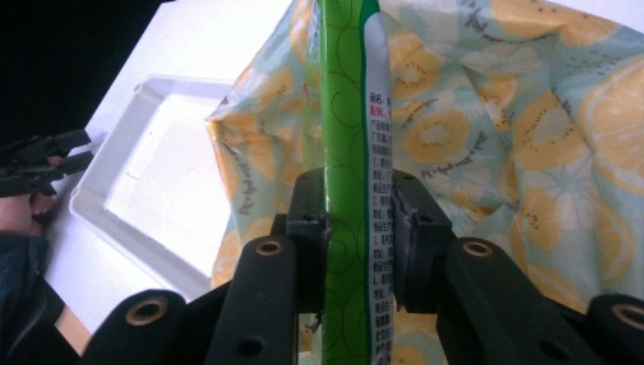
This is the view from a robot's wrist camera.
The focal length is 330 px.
[request] camera to the cream tray at pixel <97, 189> longer than camera to the point at <254, 73>? Write 1 for yes and 0 for no.
[reply] 1
[request] camera to the packet at pixel <350, 137> longer than camera to the lemon-patterned bag at pixel <524, 130>? Write 1 for yes and 0 for no.
[reply] 0
[request] camera to the point at <587, 231> longer than camera to the point at <113, 209>? Write 1 for yes and 0 for no.
[reply] 0
[request] camera to the point at <243, 38> longer than camera to the point at <245, 277>? Write 1 for yes and 0 for no.
[reply] 1
[request] camera to the point at <429, 81> longer than camera to the point at <34, 260>? Write 1 for yes and 0 for no.
[reply] 0
[request] How much distance lies between the point at <113, 209> and the lemon-patterned bag at pixel <524, 130>, point to point in cm? Use a full sentence.
[reply] From the point at <113, 209> to the lemon-patterned bag at pixel <524, 130> it is 46.8 centimetres.
